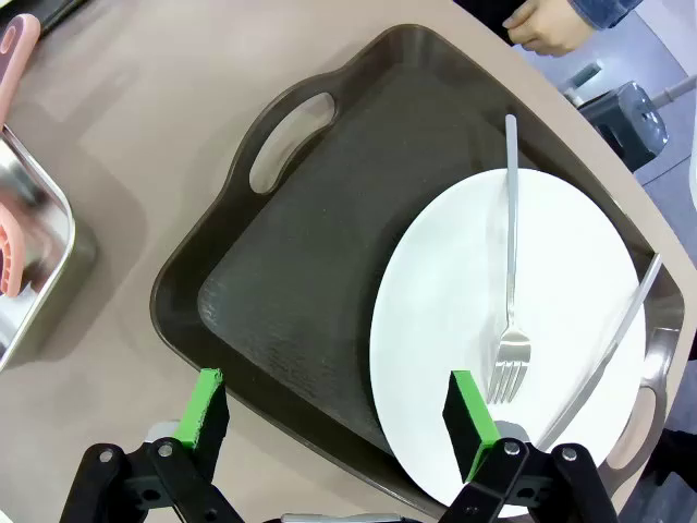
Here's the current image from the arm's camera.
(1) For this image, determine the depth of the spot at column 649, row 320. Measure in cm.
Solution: 30.9 cm.
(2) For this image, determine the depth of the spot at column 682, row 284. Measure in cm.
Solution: 32.8 cm.
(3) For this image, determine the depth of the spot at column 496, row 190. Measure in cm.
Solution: 27.3 cm.
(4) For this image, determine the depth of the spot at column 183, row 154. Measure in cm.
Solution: 24.1 cm.
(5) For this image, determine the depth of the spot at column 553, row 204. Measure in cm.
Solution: 28.4 cm.
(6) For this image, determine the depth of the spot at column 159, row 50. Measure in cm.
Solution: 24.5 cm.
